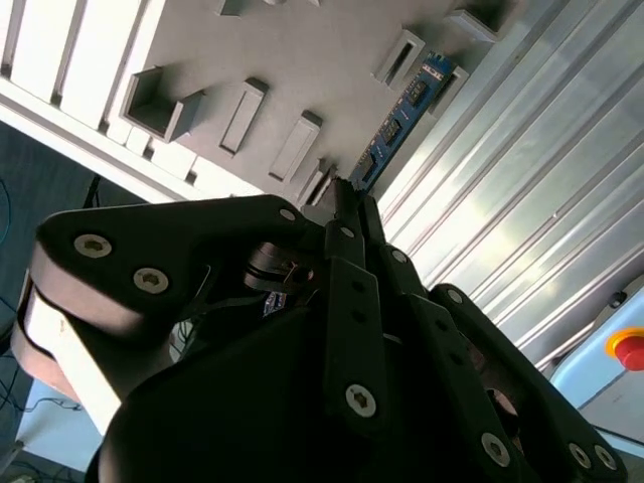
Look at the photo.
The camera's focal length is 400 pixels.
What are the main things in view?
Black gripper, blue circuit stick, grey slotted board, grooved metal surface, red button
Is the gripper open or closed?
The gripper looks closed, with its fingertips brought together.
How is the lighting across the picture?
It is uneven, with bright glare on the metal surface and a dark, shadowed gripper.
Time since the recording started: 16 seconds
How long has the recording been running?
16 seconds
Range to the ram at pixel (404, 110)? Roughly is fine.
The depth is 0.15 m.
Tell me the distance between the camera and pixel (579, 263). Roughly is fine.
About 0.35 m.
